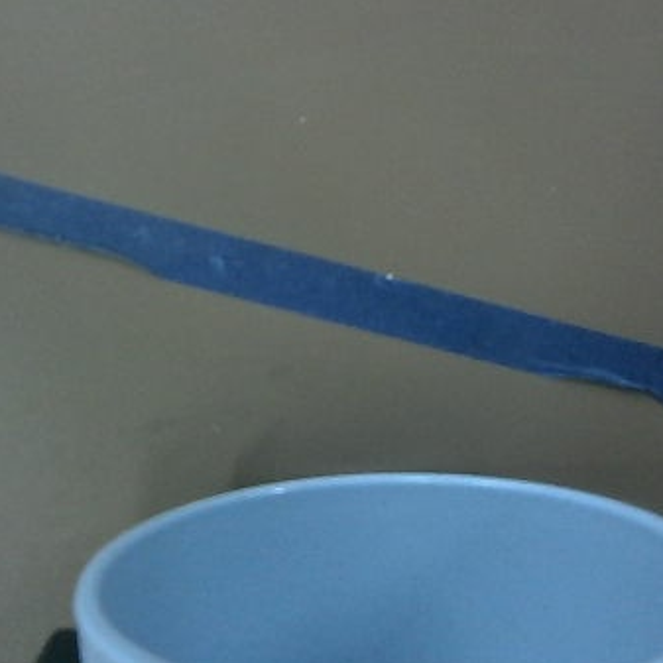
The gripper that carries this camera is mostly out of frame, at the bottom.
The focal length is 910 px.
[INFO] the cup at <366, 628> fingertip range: 15 mm
